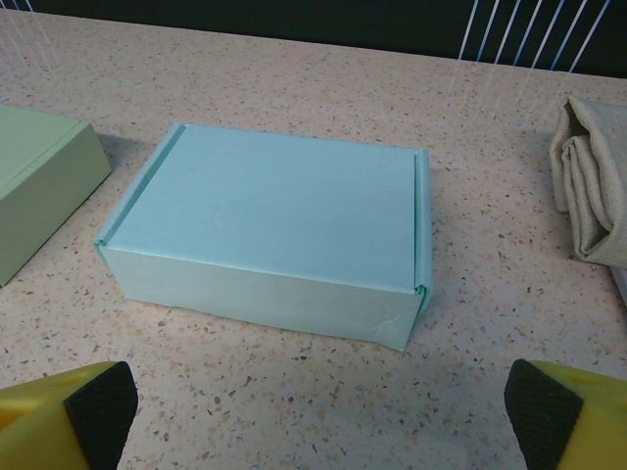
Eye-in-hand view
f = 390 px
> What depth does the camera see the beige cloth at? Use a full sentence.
The scene depth at the beige cloth is 21.2 centimetres.
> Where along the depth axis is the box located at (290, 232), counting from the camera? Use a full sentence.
Looking through the camera, the box located at (290, 232) is about 18.0 centimetres away.
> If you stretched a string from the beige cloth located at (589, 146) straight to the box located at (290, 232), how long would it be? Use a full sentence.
The straight-line distance between the beige cloth located at (589, 146) and the box located at (290, 232) is 17.5 centimetres.
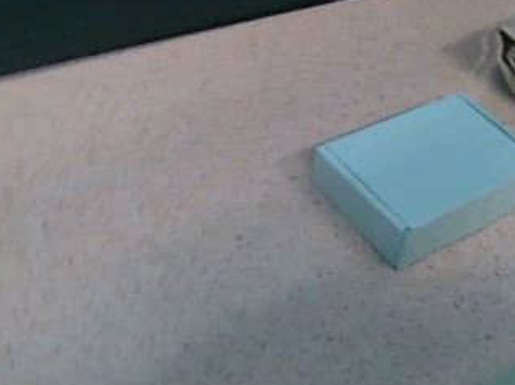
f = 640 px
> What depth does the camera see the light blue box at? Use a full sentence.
The scene depth at the light blue box is 48.2 centimetres.
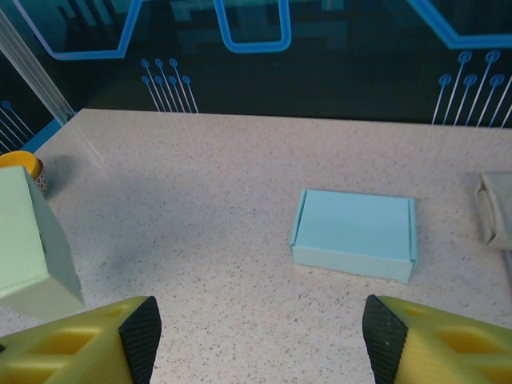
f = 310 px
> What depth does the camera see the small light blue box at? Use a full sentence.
The scene depth at the small light blue box is 40.7 centimetres.
